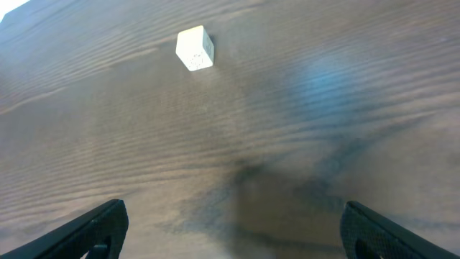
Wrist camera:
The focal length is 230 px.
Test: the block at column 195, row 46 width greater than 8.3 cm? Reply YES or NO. NO
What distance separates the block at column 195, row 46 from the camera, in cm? 23.3
